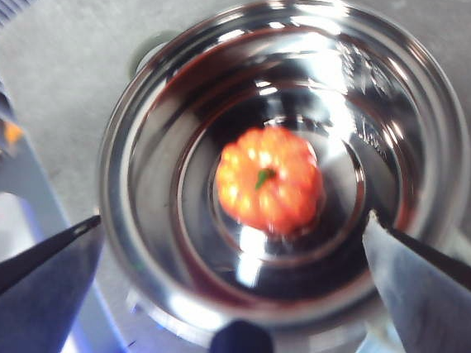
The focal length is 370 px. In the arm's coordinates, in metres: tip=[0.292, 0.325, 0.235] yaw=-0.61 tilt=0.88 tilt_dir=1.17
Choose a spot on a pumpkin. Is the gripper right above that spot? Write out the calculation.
Pumpkin: pixel (268, 178)
Spot straight below the gripper: (293, 299)
Gap right in the picture ≈ -0.003 m
Gap up in the picture ≈ 0.067 m
Picture right, in the arm's axes = (cos(yaw), sin(yaw)) = (cos(-0.61), sin(-0.61)) = (0.820, -0.573)
Picture up, in the arm's axes = (-sin(yaw), cos(yaw)) = (0.573, 0.820)
Move = gap right × picture right + gap up × picture up = -0.003 × (0.820, -0.573) + 0.067 × (0.573, 0.820) = (0.036, 0.057) m
Goal = tip + move = (0.292, 0.325) + (0.036, 0.057) = (0.328, 0.382) m
Length of the move = √(0.036² + 0.057²) = 0.067 m
Lined up (within 0.02 m)? 0.067 ≥ 0.02, so no
